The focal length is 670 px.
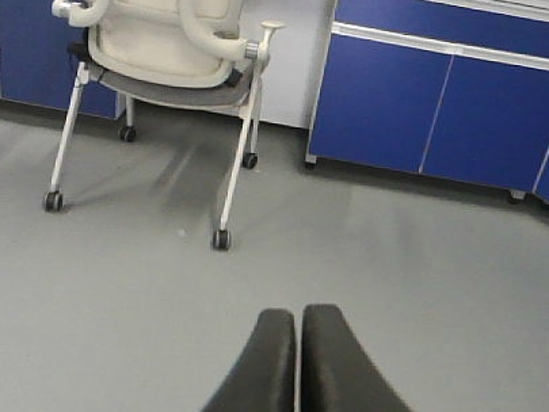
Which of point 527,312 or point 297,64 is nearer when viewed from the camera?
point 527,312

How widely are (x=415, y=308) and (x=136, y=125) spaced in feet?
4.078

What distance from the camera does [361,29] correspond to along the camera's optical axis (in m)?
2.028

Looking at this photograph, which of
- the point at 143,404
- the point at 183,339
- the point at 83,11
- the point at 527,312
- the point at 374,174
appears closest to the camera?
the point at 143,404

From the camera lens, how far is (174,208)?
1.968 metres

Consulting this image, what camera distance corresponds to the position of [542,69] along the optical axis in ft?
6.692

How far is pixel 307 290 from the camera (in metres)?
1.714

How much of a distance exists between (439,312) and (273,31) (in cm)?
83.2

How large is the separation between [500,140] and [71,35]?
141.1 cm

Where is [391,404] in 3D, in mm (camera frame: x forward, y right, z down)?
(86, 15, 25)

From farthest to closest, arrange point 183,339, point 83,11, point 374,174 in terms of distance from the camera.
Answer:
1. point 374,174
2. point 83,11
3. point 183,339

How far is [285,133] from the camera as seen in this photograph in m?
2.554

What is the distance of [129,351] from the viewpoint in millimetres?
1443

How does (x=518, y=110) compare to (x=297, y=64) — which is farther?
(x=297, y=64)

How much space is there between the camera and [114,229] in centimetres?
182.6

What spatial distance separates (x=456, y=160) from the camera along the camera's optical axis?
7.295ft

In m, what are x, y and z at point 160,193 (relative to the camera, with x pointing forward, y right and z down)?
(2.027, -0.341, -0.040)

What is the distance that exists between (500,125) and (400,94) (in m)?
0.344

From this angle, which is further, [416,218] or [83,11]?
[416,218]

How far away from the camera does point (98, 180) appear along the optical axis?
80.28 inches

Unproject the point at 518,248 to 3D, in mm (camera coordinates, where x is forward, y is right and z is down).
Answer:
(2043, 750, 131)

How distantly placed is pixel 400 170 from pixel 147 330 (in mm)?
1112

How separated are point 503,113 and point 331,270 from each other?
81.3 centimetres
